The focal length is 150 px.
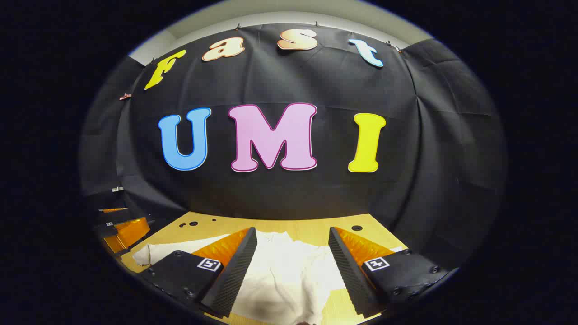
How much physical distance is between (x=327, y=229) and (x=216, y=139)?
0.685m

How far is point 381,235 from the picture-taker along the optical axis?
18.95 inches

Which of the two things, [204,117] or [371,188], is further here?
[371,188]

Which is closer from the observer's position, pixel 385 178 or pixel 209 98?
pixel 209 98

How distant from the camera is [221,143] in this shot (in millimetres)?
565

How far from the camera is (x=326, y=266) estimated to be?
368mm

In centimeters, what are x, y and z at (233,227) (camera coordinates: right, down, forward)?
(-28.2, 34.6, 63.0)

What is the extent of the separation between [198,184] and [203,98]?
0.474 meters

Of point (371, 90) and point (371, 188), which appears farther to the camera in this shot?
point (371, 188)

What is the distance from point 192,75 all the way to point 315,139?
726 millimetres

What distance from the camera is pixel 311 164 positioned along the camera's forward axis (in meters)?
0.608

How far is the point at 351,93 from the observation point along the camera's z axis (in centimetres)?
53.9

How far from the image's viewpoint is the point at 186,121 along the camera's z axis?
1.675 feet

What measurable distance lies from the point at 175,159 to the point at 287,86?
633 mm

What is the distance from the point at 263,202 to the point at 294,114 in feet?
1.573

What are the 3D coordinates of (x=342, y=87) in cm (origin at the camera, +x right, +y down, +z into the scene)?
(23.5, -40.2, 53.0)

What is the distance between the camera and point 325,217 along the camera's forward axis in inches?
28.30

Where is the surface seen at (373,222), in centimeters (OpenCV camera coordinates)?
(42.8, 32.9, 60.6)

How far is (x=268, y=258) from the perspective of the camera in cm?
40.5

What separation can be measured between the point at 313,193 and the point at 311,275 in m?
0.414

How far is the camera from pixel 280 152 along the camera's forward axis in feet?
1.926
